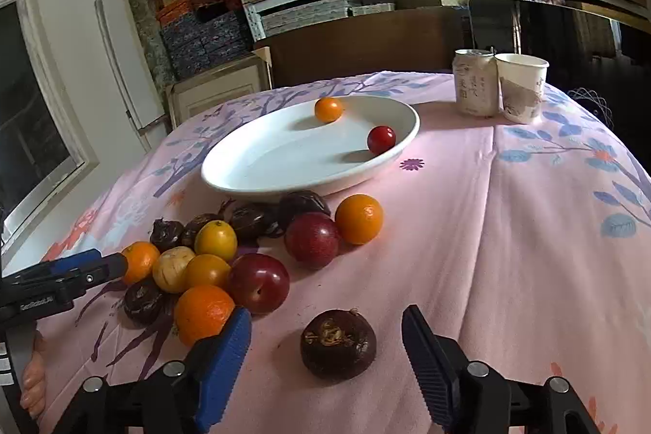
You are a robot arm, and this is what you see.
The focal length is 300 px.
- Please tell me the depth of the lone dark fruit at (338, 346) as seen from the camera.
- 14.3cm.
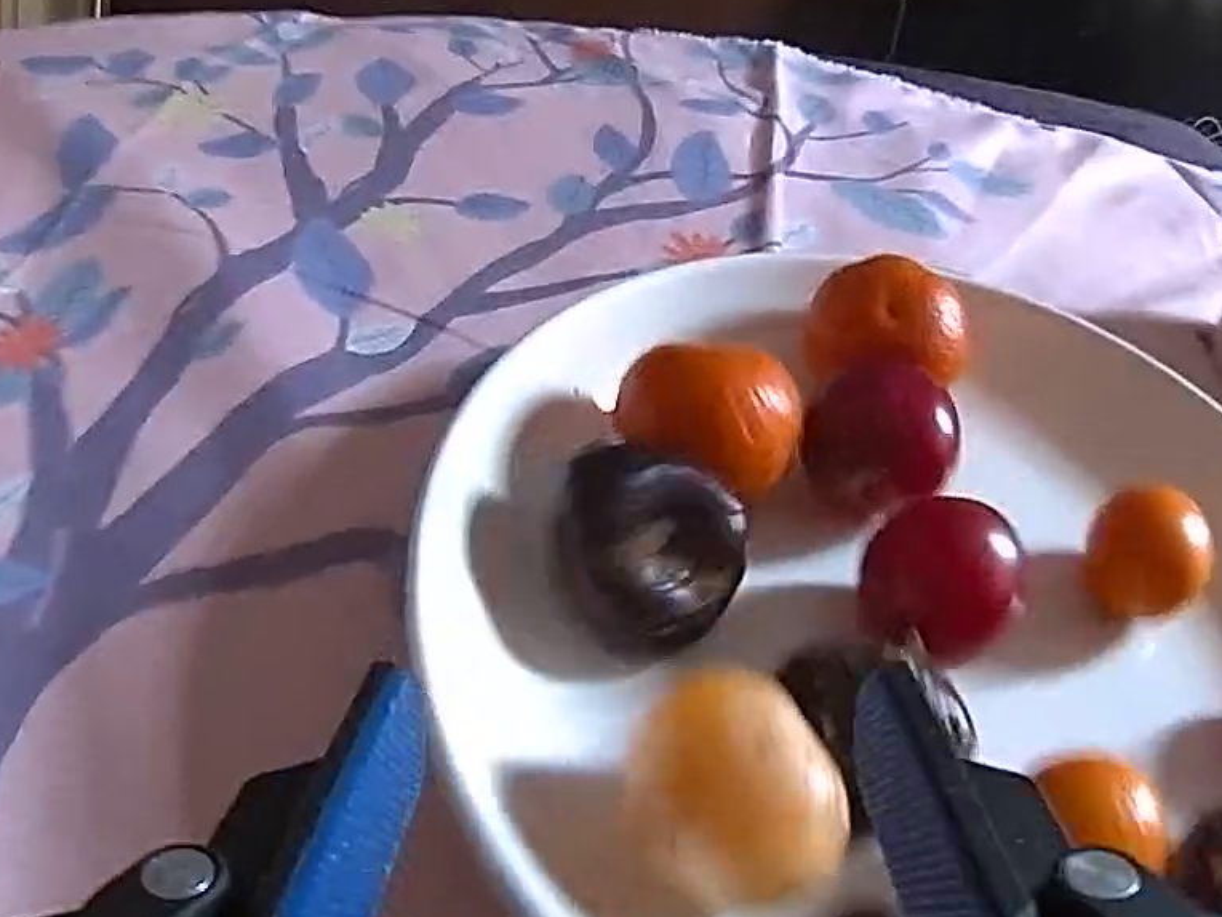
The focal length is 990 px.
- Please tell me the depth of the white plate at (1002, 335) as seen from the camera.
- 29.6cm.
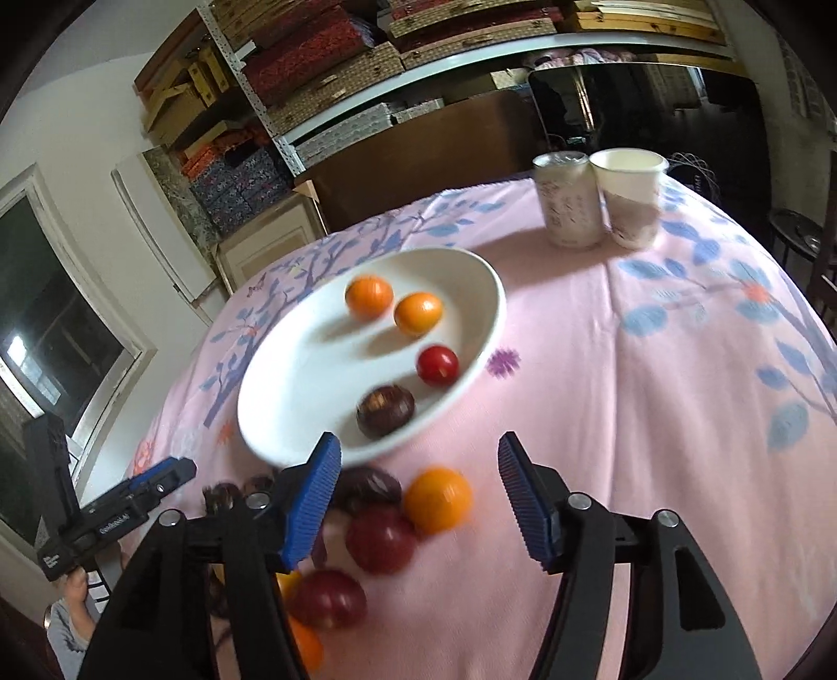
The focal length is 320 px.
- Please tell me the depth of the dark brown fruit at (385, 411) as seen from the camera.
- 19.9cm.
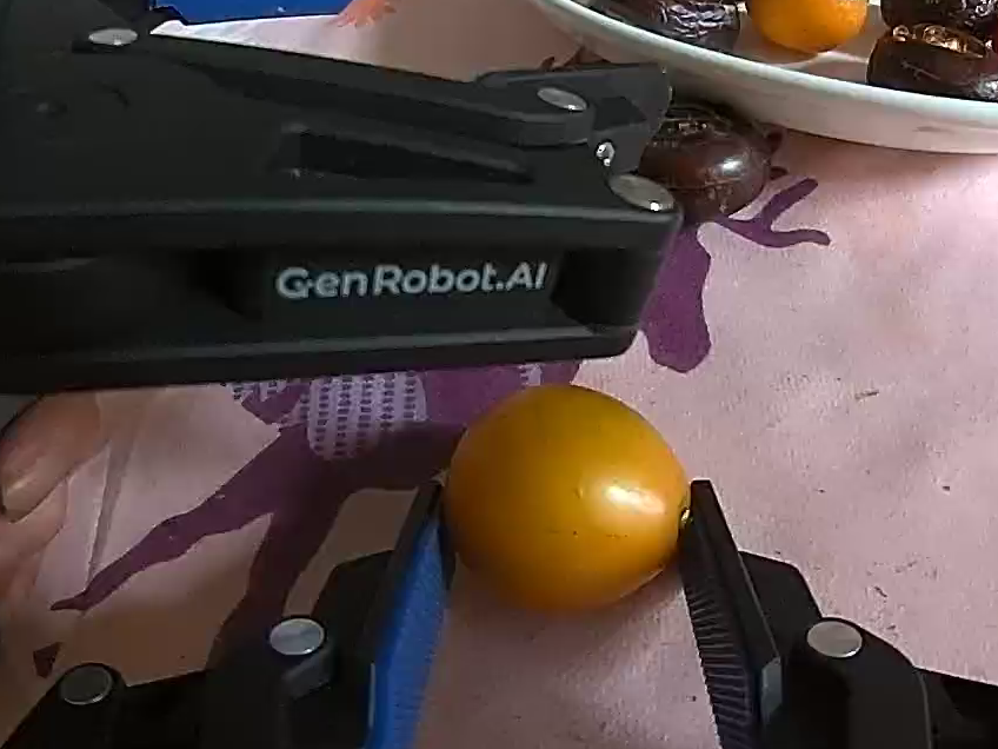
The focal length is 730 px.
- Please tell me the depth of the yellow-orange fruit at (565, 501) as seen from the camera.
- 10.2cm.
